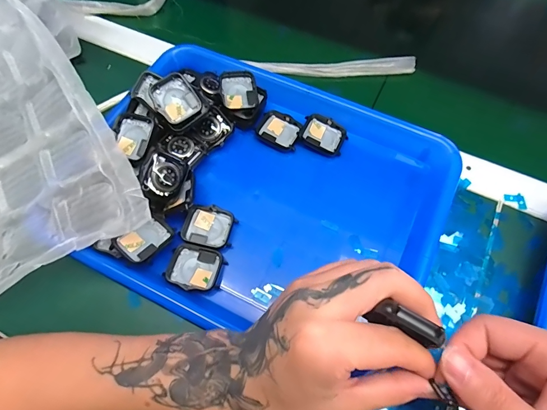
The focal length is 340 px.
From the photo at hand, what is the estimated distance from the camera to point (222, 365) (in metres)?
0.204

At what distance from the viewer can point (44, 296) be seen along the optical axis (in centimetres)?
29.5

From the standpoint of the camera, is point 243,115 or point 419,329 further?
point 243,115

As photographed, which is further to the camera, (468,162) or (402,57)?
(402,57)

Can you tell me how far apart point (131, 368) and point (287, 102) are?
27.3cm

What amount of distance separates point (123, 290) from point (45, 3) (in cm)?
30.4

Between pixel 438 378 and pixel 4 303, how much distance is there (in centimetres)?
33.2

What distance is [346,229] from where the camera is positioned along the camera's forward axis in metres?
0.318

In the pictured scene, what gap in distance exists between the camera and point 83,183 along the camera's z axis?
28.8cm

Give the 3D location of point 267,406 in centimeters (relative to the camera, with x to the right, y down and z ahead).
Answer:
(-0.3, 10.8, 18.3)

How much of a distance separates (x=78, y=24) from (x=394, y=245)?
0.415 metres

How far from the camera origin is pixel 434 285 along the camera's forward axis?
29.3 centimetres

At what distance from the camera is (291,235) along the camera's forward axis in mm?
316

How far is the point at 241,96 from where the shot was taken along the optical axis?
0.355 metres

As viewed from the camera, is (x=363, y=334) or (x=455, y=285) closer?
(x=363, y=334)

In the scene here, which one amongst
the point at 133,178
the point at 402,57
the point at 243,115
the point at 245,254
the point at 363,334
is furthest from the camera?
the point at 402,57

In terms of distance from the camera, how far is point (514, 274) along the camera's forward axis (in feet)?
0.972

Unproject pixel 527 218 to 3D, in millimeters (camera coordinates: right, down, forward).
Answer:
(245, 13, 315)

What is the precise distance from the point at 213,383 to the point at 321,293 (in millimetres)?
86

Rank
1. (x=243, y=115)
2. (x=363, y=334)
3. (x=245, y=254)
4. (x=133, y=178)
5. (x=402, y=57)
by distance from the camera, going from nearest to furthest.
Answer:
1. (x=363, y=334)
2. (x=133, y=178)
3. (x=245, y=254)
4. (x=243, y=115)
5. (x=402, y=57)

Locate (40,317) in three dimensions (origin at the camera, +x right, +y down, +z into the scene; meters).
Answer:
(-0.203, 0.099, 0.306)

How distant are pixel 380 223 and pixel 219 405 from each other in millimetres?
205

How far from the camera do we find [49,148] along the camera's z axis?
298 millimetres
